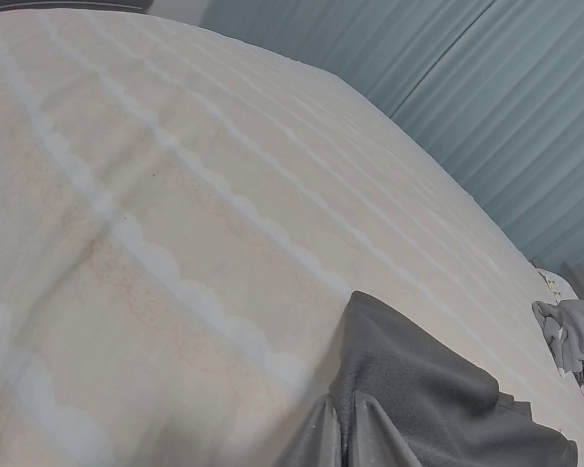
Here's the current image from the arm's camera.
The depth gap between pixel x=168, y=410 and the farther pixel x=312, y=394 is 2.9 centimeters.
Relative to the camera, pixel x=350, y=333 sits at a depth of 13.5 centimeters.
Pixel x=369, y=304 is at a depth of 16.3 centimeters.
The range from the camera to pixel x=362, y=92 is 142.5 centimeters.
